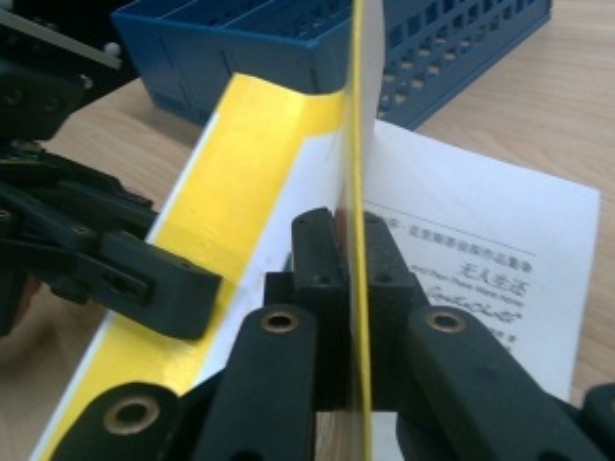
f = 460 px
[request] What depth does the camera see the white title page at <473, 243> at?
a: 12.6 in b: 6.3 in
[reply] b
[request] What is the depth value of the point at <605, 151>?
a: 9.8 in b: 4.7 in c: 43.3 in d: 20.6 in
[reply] a
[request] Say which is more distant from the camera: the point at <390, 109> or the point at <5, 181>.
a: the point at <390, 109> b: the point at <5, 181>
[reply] a
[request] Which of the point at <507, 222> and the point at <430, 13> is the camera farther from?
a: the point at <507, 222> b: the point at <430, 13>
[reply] b
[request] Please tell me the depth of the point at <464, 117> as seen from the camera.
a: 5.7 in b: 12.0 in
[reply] b
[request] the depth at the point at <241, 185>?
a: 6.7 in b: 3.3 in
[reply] a
